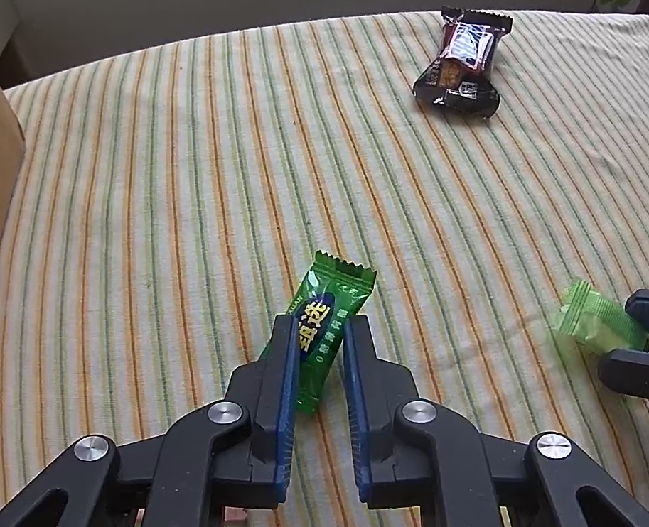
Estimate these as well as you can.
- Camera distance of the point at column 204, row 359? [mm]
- Approximately 133 mm.
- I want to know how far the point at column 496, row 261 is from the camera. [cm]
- 15.3 cm, roughly.
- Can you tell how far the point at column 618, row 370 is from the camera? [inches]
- I'd say 4.7 in.
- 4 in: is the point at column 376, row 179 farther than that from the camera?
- yes
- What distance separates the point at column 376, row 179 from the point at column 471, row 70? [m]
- It's about 0.076 m.
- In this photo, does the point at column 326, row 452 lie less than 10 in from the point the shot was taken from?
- yes
